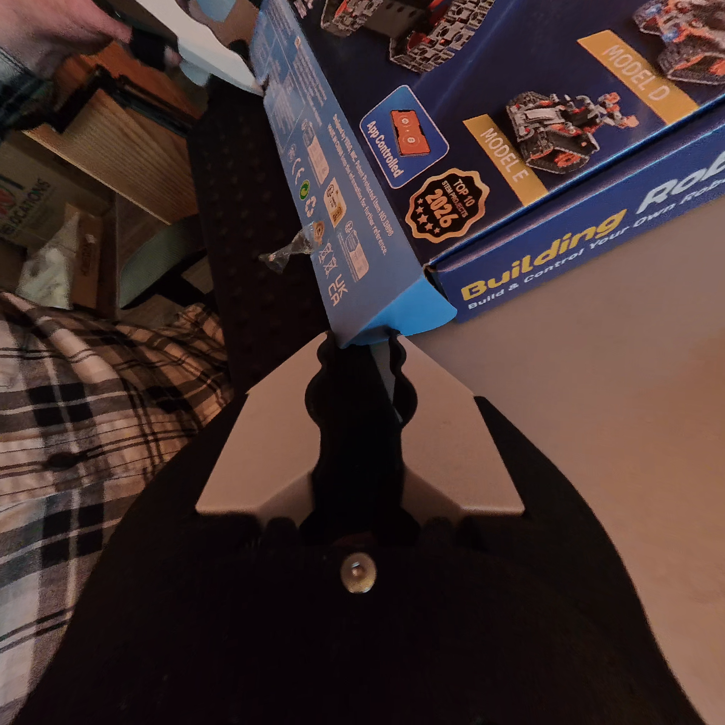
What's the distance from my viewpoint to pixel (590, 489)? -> 127 mm
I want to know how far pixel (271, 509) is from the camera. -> 63 mm
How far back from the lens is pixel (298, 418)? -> 84 mm
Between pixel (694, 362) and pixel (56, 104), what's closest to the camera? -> pixel (694, 362)
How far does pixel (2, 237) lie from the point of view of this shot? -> 1781 mm
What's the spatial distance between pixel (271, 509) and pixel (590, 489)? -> 133 mm
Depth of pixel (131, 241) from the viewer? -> 1700 mm
